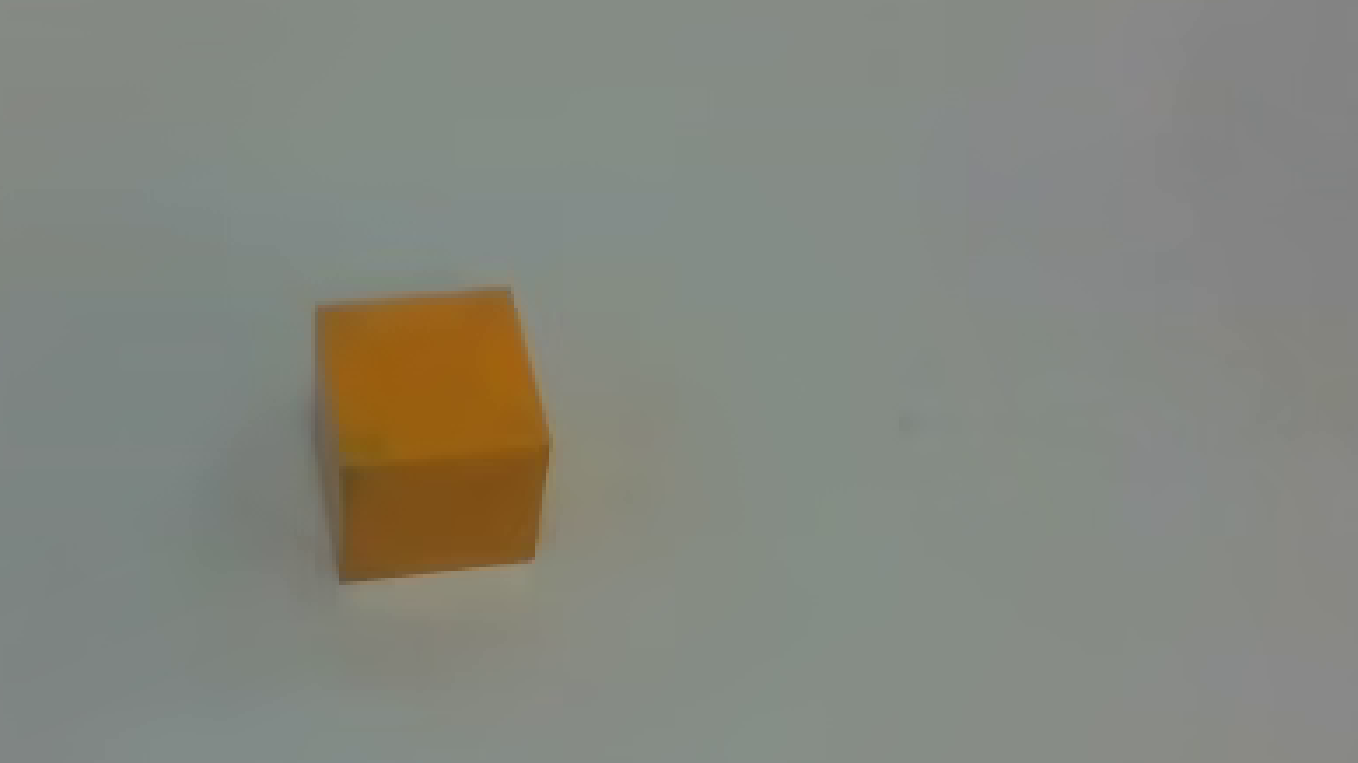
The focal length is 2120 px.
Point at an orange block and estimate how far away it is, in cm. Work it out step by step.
Position in the image: (432, 411)
Edges: (419, 299), (448, 567)
Apparent size = √((448 - 419)² + (567 - 299)²) = 270 px
Physical size ≈ 5.3 cm
Depth = focal length × physical size / apparent size = 2120 × 5.3 / 270 = 41.6 cm
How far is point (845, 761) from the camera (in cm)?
40.1
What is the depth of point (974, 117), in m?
0.504
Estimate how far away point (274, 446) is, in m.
0.440
